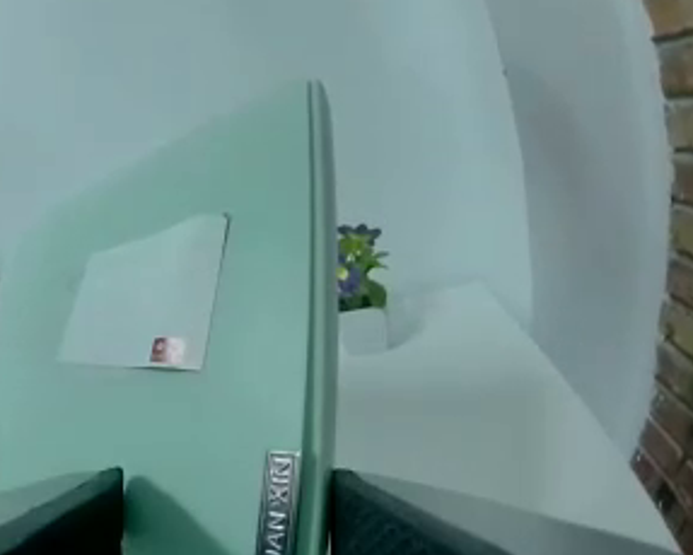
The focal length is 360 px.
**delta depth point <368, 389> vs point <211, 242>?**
11.0 inches.

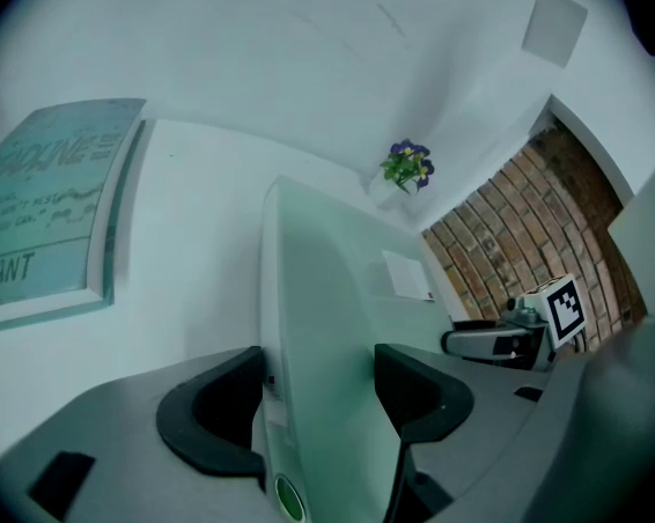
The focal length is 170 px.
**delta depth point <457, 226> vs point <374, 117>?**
10.8 inches.

